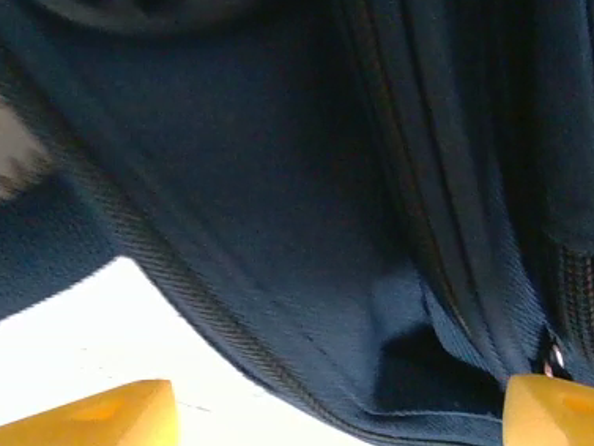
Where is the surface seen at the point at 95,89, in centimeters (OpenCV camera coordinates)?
(-2.5, -1.7, 7.8)

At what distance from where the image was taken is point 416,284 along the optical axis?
111 millimetres

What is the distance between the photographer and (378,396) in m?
0.116

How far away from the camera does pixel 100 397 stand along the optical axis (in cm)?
8.6

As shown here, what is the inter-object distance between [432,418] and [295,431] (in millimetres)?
89

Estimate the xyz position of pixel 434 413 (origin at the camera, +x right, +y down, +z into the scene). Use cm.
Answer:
(2.6, 3.6, 11.9)

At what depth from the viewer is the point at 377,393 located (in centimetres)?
11.6

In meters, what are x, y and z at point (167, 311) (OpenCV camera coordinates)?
(-0.032, 0.022, 0.156)

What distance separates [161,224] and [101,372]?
0.249 ft

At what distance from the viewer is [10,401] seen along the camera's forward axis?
13.7cm

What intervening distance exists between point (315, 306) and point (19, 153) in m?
0.066

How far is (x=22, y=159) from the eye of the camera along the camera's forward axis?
12.3cm

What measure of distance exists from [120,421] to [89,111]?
39 mm

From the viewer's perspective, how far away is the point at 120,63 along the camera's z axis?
0.077 meters

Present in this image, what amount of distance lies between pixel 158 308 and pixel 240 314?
6.1cm

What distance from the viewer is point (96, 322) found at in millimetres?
145

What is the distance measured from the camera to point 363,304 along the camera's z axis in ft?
0.355
